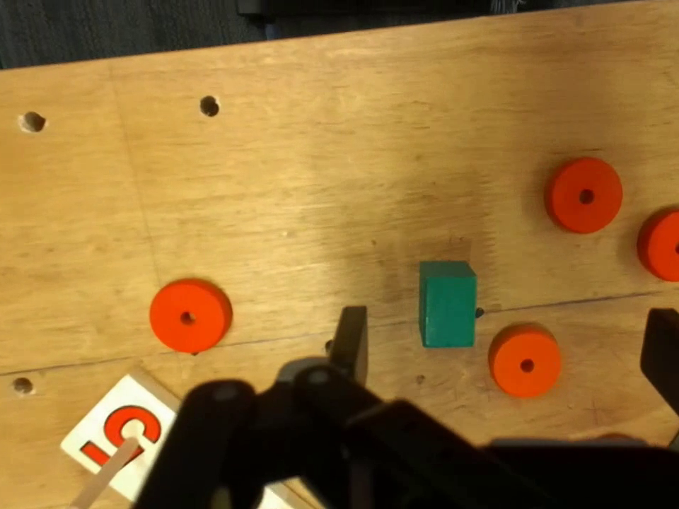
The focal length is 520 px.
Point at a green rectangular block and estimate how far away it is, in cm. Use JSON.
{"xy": [448, 280], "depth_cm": 22.5}
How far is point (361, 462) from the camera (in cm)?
9.4
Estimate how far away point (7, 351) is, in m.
0.262
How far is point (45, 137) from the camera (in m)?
0.241
